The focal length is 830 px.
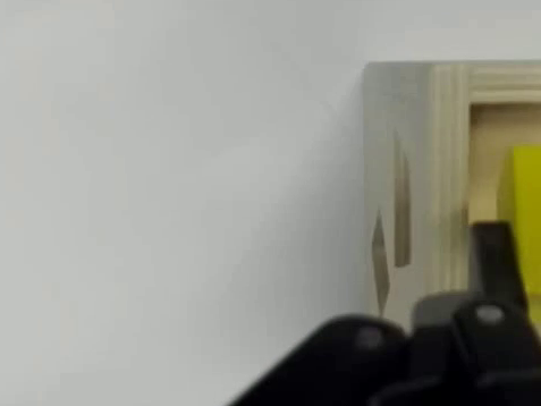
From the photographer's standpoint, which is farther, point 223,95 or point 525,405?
point 223,95

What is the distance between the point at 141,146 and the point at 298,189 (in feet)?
0.20

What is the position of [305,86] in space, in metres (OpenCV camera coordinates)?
(0.014, -0.045, 0.325)

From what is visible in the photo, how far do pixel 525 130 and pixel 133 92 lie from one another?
176mm

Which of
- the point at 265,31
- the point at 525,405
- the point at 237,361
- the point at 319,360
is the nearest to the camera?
the point at 525,405

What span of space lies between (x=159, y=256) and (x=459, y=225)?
0.18 meters

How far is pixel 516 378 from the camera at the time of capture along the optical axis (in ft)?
0.33

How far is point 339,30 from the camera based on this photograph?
1.052 ft

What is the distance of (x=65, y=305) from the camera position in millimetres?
340

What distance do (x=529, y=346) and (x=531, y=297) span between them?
0.134ft

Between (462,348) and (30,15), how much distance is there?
25.1 cm

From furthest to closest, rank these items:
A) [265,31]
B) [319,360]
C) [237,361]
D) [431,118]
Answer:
[237,361]
[265,31]
[431,118]
[319,360]

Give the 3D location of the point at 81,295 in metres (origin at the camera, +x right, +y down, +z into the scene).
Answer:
(-0.070, 0.035, 0.339)

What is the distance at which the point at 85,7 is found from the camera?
0.32 meters

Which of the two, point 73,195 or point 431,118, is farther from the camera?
point 73,195

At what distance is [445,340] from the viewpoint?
0.12 meters

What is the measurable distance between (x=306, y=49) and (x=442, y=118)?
0.15 meters

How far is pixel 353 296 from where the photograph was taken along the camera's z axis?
337 mm

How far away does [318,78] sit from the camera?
32.4cm

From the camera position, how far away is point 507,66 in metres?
0.18

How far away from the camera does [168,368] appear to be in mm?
343

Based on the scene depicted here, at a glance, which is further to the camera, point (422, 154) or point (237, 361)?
point (237, 361)

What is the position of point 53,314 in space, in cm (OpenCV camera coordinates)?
(-8.0, 4.2, 34.0)
